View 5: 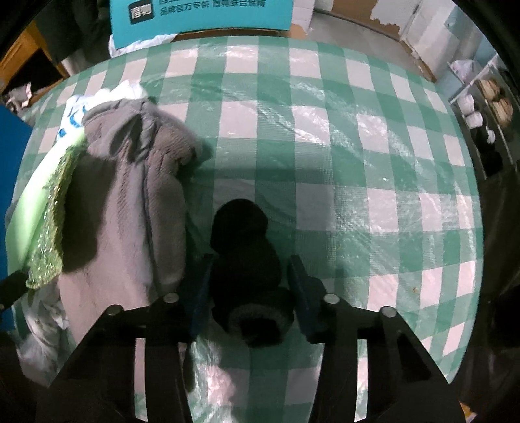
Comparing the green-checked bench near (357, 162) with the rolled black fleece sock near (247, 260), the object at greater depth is the green-checked bench.
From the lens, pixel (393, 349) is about 1.7 inches away.
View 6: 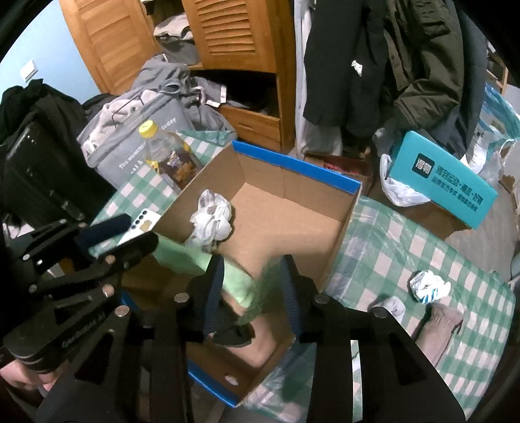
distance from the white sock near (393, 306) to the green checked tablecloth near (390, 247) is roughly 4.4 inches
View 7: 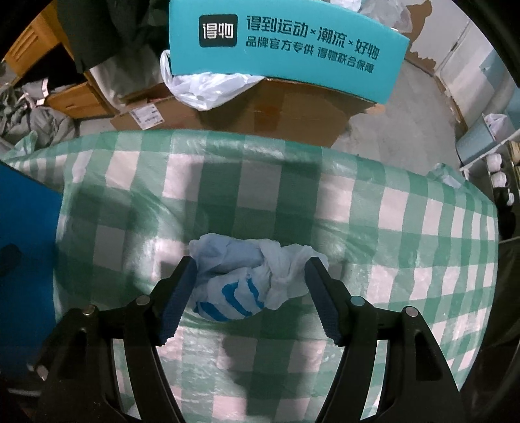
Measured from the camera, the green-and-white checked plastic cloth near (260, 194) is 5.8 inches away.
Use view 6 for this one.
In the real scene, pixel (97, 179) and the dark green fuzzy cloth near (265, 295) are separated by 26.7 inches, point to point.
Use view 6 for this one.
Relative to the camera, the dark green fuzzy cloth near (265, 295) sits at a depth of 11.4 inches.
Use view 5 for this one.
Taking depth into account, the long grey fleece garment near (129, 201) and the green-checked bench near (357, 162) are 6.4 inches apart.
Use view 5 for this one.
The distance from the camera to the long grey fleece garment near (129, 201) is 3.6 inches.
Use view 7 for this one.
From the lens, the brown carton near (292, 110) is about 12.8 inches away.
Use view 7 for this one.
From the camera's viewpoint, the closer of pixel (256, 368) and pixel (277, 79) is pixel (256, 368).
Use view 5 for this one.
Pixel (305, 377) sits 4.1 inches from the camera.
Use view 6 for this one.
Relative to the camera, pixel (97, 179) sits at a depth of 21.9 inches.
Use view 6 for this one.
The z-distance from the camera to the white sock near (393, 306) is 8.1 inches.
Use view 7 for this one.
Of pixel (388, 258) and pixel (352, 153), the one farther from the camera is pixel (352, 153).
